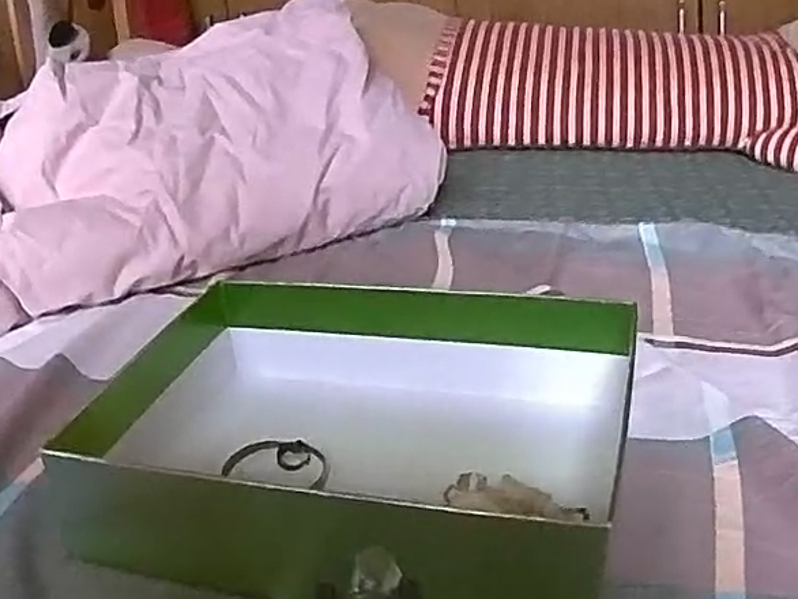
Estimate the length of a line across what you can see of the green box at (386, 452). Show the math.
Physical size: about 29.6 cm
Endpoints: (75, 418), (615, 477)
Apparent size = sqrt((615 - 75)^2 + (477 - 418)^2) = 543 px
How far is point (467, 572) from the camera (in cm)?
34.3
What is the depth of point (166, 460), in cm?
49.5
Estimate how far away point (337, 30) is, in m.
0.84
